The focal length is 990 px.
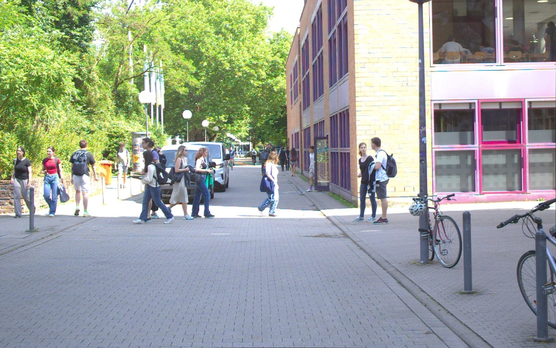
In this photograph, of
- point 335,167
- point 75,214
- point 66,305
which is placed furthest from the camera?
point 335,167

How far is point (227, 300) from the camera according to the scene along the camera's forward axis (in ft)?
34.6

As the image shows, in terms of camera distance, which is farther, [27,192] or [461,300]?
[27,192]

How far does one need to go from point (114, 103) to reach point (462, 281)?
1903 inches

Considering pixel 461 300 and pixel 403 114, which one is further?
pixel 403 114

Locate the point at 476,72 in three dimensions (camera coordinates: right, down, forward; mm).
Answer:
(5278, -2579, 26186)

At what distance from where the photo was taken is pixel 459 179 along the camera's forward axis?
26.5 metres

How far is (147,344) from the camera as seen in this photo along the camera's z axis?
8114 millimetres

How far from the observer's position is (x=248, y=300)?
10466 mm

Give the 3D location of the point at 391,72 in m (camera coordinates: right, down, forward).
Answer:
(3.04, -2.56, 26.17)

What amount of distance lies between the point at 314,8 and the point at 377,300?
43.6 metres

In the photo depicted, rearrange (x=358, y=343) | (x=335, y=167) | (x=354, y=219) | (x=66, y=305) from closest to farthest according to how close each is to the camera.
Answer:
(x=358, y=343) < (x=66, y=305) < (x=354, y=219) < (x=335, y=167)

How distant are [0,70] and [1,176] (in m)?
2.68

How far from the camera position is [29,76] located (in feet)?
80.6

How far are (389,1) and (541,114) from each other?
745cm

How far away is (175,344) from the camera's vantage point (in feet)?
26.5

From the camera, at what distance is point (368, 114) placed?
85.9ft

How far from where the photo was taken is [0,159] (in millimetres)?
25787

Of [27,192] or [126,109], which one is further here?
[126,109]

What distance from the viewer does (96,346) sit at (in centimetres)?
801

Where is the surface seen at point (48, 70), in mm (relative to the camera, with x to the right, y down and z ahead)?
(-5791, -2507, 25202)

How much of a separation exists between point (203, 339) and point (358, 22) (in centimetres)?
2021

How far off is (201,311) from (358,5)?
18.8m
